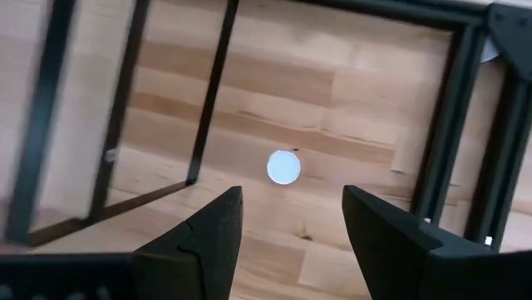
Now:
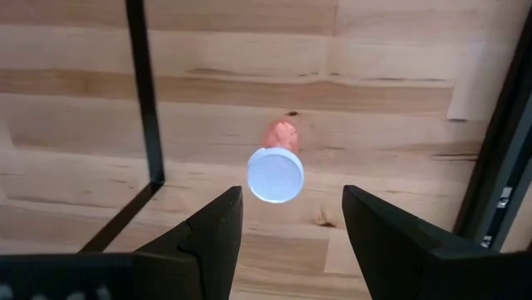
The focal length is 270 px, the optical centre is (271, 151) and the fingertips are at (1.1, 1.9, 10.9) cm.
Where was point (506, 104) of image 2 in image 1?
[424, 165]
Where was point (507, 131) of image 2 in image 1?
[425, 180]
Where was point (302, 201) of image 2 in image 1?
[291, 213]
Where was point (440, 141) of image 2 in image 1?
[387, 184]
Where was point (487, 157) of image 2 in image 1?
[416, 199]
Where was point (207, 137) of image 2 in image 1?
[235, 155]
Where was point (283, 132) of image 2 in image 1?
[287, 160]
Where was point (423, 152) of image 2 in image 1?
[376, 190]
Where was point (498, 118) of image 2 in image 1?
[421, 173]
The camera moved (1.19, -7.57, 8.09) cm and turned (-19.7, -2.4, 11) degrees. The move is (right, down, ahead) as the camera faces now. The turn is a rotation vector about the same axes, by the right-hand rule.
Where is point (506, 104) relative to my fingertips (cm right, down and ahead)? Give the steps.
In image 1: (424, 165)
Lens distortion: small
With the camera's turn undone = (424, 165) rotated by (19.7, 2.4, -11) degrees = (440, 35)
Parallax in y = 35 - 104 = -69 px
Pixels from centre = 35 - 151 = -116 px
Depth = (focal length · move down - pixels from centre · move ahead) / parallax = (270 · (-7.57) - (-116) · 8.09) / (-69) = (-2043.9 - (-938.44)) / (-69) = -1105.46 / (-69) = 16.0 cm
Right of the camera ≈ 14.1 cm
Down from the camera ≈ -2.8 cm
From the fingertips = (right, down, depth) - fingertips = (14.1, -2.8, 16.0) - (1.1, 1.9, 10.9) = (13.0, -4.7, 5.1) cm
Is that point where the fingertips would close? no
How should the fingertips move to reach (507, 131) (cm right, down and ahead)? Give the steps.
In image 1: (425, 180)
Lens distortion: small
With the camera's turn undone = (425, 180) rotated by (19.7, 2.4, -11) degrees = (441, 52)
Parallax in y = 52 - 131 = -79 px
Pixels from centre = 52 - 151 = -99 px
Depth = (focal length · move down - pixels from centre · move ahead) / parallax = (270 · (-7.57) - (-99) · 8.09) / (-79) = (-2043.9 - (-800.91)) / (-79) = -1242.99 / (-79) = 15.7 cm
Right of the camera ≈ 13.9 cm
Down from the camera ≈ -1.2 cm
From the fingertips = (right, down, depth) - fingertips = (13.9, -1.2, 15.7) - (1.1, 1.9, 10.9) = (12.8, -3.1, 4.8) cm
Is that point where the fingertips would close? no
